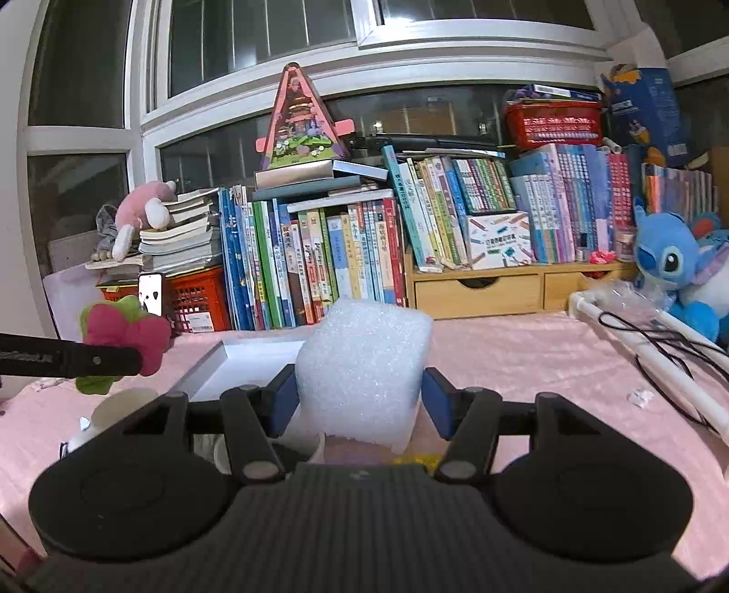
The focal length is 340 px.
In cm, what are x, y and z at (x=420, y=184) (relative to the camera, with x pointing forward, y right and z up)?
(61.8, 11.3, 20.4)

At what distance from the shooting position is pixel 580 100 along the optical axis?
500mm

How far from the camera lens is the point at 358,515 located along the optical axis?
4.5 cm

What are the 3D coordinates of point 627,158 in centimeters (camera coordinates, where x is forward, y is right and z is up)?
(48.5, 53.5, 26.9)

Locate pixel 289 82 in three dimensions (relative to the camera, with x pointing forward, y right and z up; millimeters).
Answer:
(616, -154, 448)

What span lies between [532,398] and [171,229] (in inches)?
27.95

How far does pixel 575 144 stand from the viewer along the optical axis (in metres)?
0.524

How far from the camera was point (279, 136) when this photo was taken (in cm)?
65.7

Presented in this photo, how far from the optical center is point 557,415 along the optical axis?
0.248 feet

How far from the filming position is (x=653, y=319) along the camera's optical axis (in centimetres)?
37.5

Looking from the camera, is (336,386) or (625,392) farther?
(625,392)

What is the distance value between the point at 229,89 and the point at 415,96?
47.4 cm

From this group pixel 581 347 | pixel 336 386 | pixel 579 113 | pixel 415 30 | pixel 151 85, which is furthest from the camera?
pixel 151 85

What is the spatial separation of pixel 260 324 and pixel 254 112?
53.2 centimetres

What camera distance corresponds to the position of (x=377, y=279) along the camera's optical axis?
0.653m

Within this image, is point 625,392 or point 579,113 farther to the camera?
point 579,113

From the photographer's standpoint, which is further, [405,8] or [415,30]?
[405,8]

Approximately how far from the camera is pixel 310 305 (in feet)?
2.225

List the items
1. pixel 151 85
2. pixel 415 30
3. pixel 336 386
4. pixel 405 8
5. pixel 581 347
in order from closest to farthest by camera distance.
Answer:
pixel 336 386
pixel 581 347
pixel 415 30
pixel 405 8
pixel 151 85

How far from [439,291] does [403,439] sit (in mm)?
481

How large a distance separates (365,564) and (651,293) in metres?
0.616

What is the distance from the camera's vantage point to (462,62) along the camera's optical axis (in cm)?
63.0

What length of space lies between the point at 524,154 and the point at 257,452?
2.317 ft
